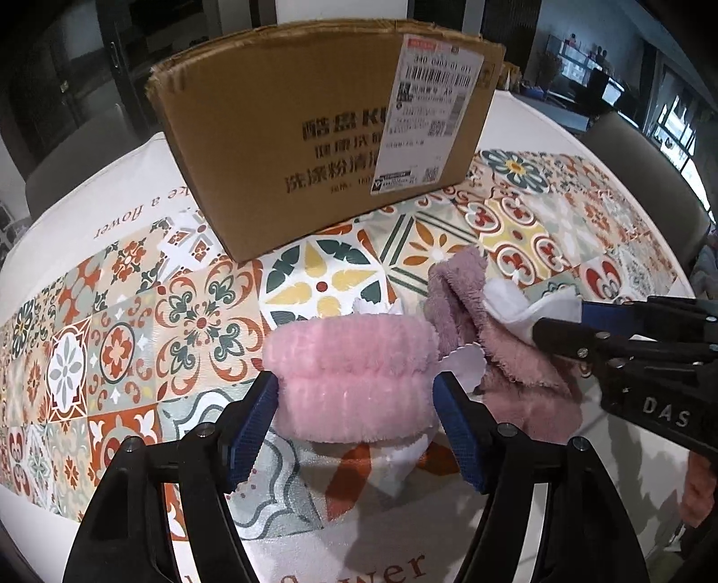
viewer distance to the spot at (401, 204)	228 mm.
camera depth of the spot at (393, 265)	196 mm.
measured distance the spot at (440, 170) to the spot at (264, 133)	156 mm.
farthest of the spot at (438, 370) and the spot at (453, 119)	The spot at (453, 119).
the spot at (440, 170) distance to camera	211 mm.
range to the spot at (264, 133)	118 mm.
depth at the spot at (550, 131)	367 mm.
